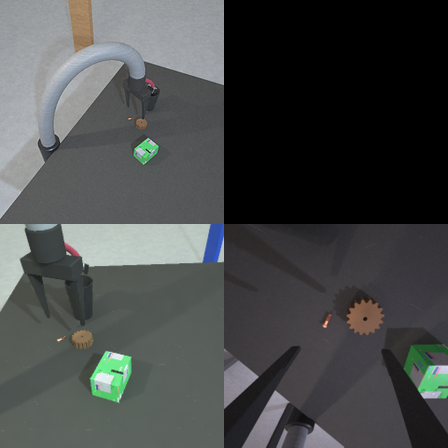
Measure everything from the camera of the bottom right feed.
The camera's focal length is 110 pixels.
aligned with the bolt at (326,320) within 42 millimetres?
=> yes
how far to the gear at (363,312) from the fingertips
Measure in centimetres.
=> about 6.1 centimetres
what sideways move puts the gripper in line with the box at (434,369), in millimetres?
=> 131 millimetres to the right
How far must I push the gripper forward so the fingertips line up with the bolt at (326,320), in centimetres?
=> about 6.4 centimetres
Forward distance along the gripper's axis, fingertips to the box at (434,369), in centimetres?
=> about 1.9 centimetres
